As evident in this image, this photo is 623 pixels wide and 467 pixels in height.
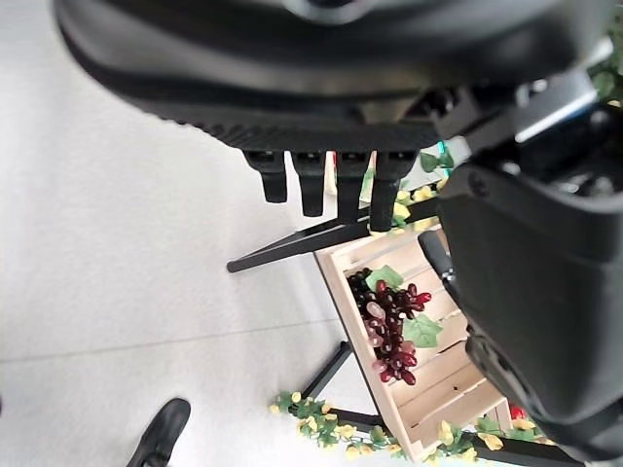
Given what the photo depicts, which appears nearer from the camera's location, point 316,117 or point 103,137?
point 316,117

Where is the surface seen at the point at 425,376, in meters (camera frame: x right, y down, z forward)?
(0.210, 0.275, 0.619)

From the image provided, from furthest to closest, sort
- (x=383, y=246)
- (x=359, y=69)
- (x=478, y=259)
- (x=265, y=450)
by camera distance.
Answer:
(x=265, y=450) > (x=383, y=246) > (x=478, y=259) > (x=359, y=69)

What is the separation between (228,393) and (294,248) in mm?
406

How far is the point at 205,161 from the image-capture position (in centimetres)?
78.9

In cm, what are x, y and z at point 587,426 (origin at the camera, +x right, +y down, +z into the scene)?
(10.1, 7.0, 11.3)

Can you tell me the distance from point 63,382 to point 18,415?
0.072 meters

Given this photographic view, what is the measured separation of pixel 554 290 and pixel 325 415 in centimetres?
82.0

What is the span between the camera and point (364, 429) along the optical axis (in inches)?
26.52

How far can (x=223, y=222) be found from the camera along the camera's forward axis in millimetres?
787

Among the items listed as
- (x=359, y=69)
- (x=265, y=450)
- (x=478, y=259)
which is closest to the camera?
(x=359, y=69)

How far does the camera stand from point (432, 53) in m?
0.045

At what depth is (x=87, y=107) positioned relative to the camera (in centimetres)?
62.5

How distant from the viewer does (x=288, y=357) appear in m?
0.840

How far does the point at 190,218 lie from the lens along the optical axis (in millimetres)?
726

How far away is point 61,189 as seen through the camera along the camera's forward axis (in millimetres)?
571

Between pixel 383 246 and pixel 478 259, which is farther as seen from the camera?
pixel 383 246

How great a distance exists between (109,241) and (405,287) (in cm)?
60.5

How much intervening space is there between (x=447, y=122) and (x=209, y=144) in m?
0.857

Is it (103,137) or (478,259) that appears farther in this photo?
(103,137)

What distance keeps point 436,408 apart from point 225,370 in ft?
1.560

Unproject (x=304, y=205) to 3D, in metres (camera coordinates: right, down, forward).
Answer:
(-0.013, -0.023, 0.179)

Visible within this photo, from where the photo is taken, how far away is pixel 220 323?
2.364 feet
